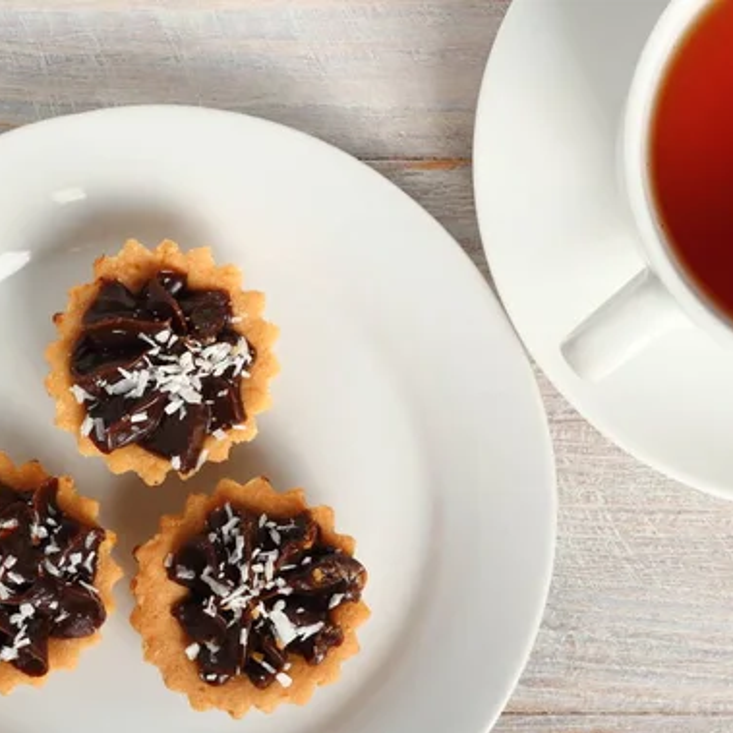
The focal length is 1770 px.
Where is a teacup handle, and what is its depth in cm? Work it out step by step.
Pixel: (623, 327)
Opposite edges: (571, 366), (668, 293)
Span in pixels = √((668 − 571)² + (366 − 293)²) = 121 px
Physical span ≈ 2.7 cm
Distance from the camera = focal length × physical span / span in pixels = 1770 × 2.7 / 121 = 39.5 cm
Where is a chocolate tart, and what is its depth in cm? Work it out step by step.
Pixel: (161, 362)
Opposite edges: (118, 472), (204, 248)
Span in pixels = √((204 − 118)² + (472 − 248)²) = 240 px
Physical span ≈ 6.2 cm
Distance from the camera = focal length × physical span / span in pixels = 1770 × 6.2 / 240 = 45.7 cm
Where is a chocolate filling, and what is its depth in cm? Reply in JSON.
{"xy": [6, 571], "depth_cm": 45.0}
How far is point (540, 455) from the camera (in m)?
0.467
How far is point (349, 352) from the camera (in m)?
0.482
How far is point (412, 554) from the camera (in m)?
0.484
